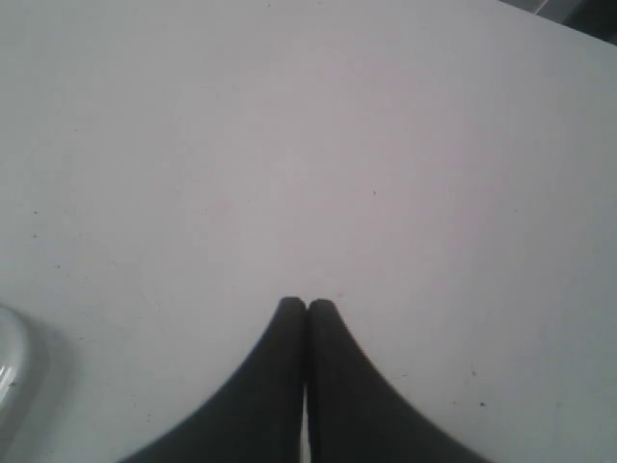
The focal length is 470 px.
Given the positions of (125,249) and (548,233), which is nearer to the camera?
(125,249)

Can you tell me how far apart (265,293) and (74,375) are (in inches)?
4.80

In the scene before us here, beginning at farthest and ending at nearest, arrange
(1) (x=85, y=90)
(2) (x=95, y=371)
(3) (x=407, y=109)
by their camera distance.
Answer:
(3) (x=407, y=109) → (1) (x=85, y=90) → (2) (x=95, y=371)

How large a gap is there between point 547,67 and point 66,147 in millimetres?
405

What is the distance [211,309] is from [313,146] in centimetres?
14.3

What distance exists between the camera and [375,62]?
1.318ft

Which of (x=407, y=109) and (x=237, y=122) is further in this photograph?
(x=407, y=109)

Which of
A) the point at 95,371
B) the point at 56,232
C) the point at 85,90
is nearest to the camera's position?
the point at 95,371

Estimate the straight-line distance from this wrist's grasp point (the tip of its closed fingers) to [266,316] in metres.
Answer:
0.20

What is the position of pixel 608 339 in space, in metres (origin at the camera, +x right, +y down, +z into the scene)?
(0.220, 0.093, 0.350)

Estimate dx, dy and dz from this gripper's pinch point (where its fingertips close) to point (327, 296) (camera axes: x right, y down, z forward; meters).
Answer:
(0.014, 0.026, 0.204)

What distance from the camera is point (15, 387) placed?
27.2 cm

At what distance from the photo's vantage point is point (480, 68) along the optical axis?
41.9cm

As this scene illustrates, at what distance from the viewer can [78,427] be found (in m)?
0.27

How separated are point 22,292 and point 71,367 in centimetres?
5.6

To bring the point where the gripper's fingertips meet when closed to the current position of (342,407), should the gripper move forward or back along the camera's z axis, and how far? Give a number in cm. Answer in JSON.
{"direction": "back", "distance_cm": 4.8}

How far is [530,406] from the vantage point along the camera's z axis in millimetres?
323

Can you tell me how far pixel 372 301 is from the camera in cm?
32.8

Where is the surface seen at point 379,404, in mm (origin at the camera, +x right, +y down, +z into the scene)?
(11, 30, 74)

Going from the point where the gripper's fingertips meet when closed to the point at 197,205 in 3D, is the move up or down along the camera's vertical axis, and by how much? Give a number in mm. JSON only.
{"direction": "up", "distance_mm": 36}

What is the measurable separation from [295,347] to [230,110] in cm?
29.4

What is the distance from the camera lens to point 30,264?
300 mm

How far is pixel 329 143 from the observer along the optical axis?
366 mm

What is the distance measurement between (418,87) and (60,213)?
28.9 cm

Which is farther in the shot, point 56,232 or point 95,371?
point 56,232

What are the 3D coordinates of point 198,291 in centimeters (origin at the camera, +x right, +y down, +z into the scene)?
(-7.1, 5.2, 31.1)

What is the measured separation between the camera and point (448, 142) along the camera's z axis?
0.39 metres
